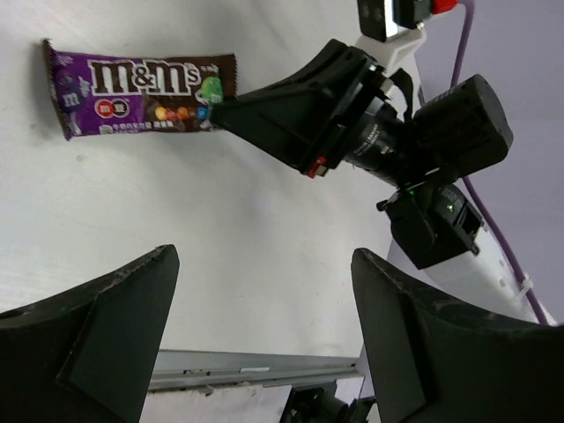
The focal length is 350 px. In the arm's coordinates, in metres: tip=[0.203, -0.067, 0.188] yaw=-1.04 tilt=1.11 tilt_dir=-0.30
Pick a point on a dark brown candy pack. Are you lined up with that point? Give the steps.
Dark brown candy pack: pixel (102, 94)
Spot straight below the gripper: (67, 206)
Offset right in the picture ≈ 0.018 m
Offset up in the picture ≈ 0.075 m
Picture right, in the arm's axes = (cos(yaw), sin(yaw)) = (cos(-1.04), sin(-1.04)) = (0.506, -0.862)
Picture up, in the arm's axes = (-sin(yaw), cos(yaw)) = (0.862, 0.506)
Move = offset right × picture right + offset up × picture up = 0.018 × (0.506, -0.862) + 0.075 × (0.862, 0.506) = (0.074, 0.022) m
Goal = tip + move = (0.203, -0.067) + (0.074, 0.022) = (0.277, -0.045) m
Distance to move = √(0.074² + 0.022²) = 0.077 m
Lined up (within 0.02 m)? 0.077 ≥ 0.02, so no
